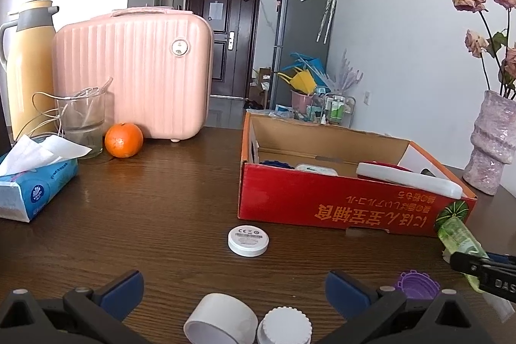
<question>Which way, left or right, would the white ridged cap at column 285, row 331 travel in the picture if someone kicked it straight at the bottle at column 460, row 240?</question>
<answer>Right.</answer>
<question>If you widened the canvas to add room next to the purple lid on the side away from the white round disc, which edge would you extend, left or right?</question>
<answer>Right.</answer>
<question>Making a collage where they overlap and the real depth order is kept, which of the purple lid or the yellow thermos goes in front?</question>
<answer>The purple lid.</answer>
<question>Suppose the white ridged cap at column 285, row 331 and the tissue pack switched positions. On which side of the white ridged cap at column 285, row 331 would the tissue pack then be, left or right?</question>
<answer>Right.</answer>
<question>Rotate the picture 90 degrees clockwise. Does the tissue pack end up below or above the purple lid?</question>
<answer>Above.</answer>
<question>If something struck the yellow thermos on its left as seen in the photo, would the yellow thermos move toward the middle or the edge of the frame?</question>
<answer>The middle.</answer>
